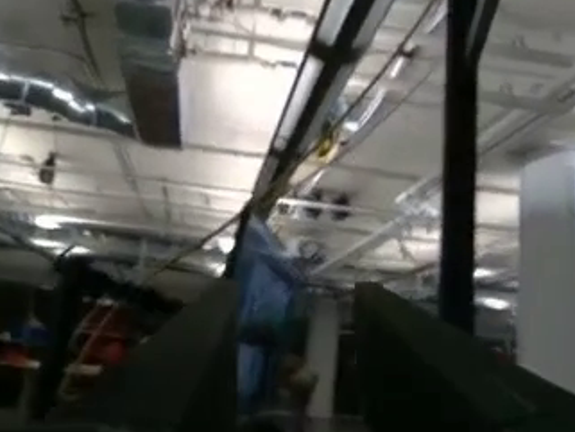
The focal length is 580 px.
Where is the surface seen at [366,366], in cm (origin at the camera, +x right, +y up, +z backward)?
(1.3, -2.4, -9.6)

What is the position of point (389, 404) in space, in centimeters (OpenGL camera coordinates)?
(1.5, -2.8, -8.7)

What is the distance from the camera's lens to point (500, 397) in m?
0.07

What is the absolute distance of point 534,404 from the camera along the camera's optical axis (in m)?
0.06

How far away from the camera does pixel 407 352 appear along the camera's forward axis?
8.0 centimetres

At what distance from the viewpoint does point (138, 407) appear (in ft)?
0.20

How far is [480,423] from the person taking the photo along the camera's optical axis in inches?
2.46

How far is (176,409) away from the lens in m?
0.06

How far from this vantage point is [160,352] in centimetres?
7.5

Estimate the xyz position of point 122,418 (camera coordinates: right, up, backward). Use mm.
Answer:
(-17, -21, -58)

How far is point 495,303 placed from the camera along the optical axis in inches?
163.67

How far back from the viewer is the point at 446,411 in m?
0.07
